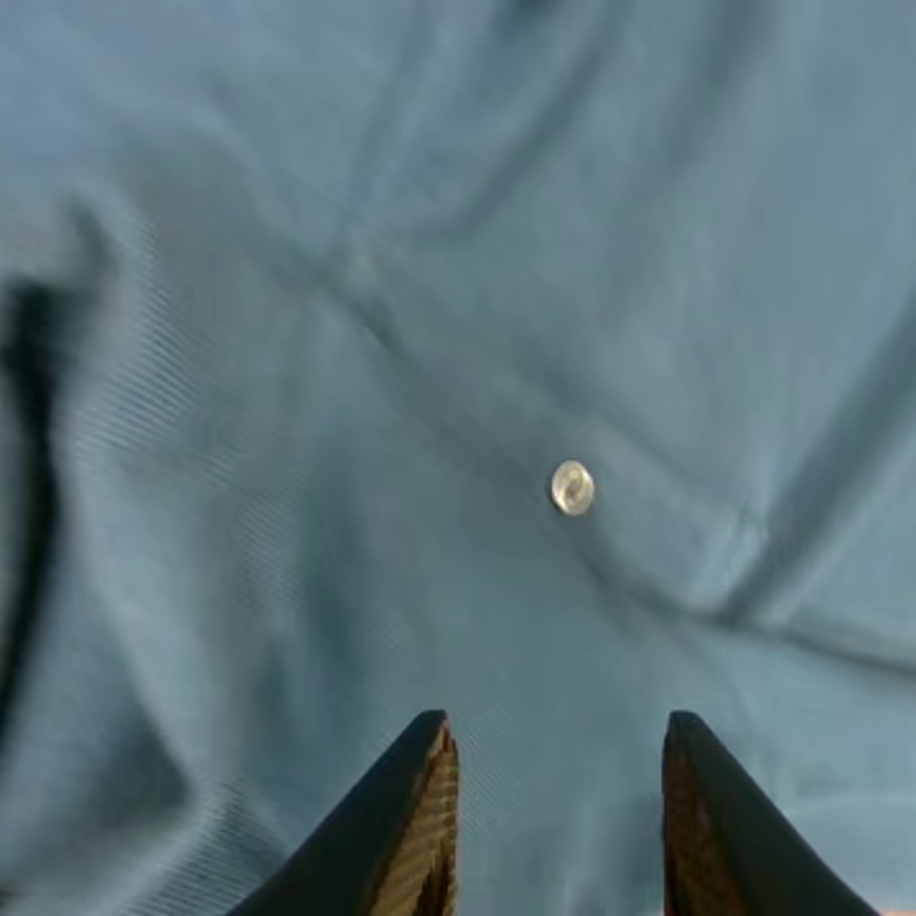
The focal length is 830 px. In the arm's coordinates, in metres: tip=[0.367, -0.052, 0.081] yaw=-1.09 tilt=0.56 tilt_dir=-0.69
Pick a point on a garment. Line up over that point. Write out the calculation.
Garment: pixel (879, 268)
Going straight down, the gripper lands at: (336, 521)
Error right in the image ~ 0.161 m
Error up in the image ~ 0.053 m
Image right, in the arm's axes = (cos(yaw), sin(yaw)) = (cos(-1.09), sin(-1.09)) = (0.462, -0.887)
Image up, in the arm's axes = (-sin(yaw), cos(yaw)) = (0.887, 0.462)
Move = error right * image right + error up * image up = 0.161 * (0.462, -0.887) + 0.053 * (0.887, 0.462) = (0.121, -0.118) m
New position = tip + move = (0.367, -0.052) + (0.121, -0.118) = (0.488, -0.170) m
Distance to move = sqrt(0.121**2 + (-0.118)**2) = 0.169 m
Lined up before moving (within 0.02 m)? 0.169 >= 0.02, so no
